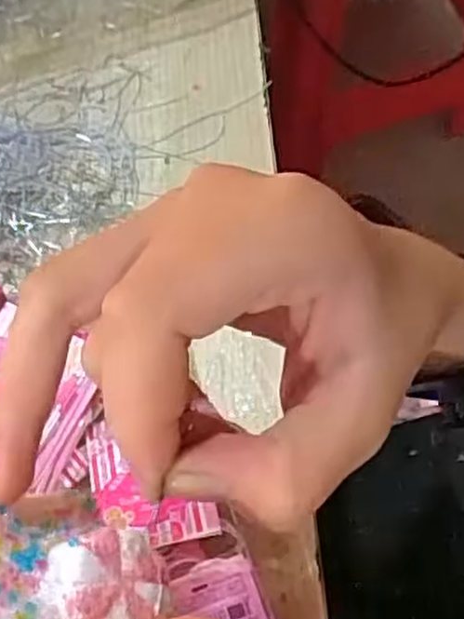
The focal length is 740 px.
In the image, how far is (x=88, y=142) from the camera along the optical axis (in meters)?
0.364

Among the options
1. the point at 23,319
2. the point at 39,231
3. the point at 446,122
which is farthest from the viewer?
the point at 446,122

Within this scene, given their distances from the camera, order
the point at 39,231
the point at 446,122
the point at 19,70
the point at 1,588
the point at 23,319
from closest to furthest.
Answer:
the point at 1,588 → the point at 23,319 → the point at 39,231 → the point at 19,70 → the point at 446,122

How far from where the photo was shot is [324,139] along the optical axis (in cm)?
109.8

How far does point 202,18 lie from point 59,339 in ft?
0.911

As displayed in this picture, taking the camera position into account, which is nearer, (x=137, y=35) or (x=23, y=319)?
(x=23, y=319)

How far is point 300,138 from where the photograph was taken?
1.089 meters

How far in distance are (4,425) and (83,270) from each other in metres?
0.040

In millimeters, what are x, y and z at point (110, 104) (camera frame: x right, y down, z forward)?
(-62, -104, 375)

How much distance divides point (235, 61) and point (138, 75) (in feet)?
0.167

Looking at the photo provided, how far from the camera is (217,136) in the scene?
1.198ft

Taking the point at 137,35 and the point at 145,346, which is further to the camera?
the point at 137,35

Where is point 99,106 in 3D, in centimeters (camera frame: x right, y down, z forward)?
(-6.7, -10.3, 37.4)

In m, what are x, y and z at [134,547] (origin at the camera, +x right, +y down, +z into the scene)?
(-0.021, 0.051, 0.157)

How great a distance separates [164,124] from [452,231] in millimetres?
901

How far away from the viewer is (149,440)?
0.152m

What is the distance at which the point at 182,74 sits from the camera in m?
0.382

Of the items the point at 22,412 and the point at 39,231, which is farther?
the point at 39,231

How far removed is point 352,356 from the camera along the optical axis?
17.5cm

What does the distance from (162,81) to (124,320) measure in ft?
0.865

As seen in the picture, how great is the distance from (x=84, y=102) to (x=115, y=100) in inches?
0.63

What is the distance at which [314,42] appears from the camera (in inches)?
36.72

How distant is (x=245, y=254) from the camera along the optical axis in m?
0.150
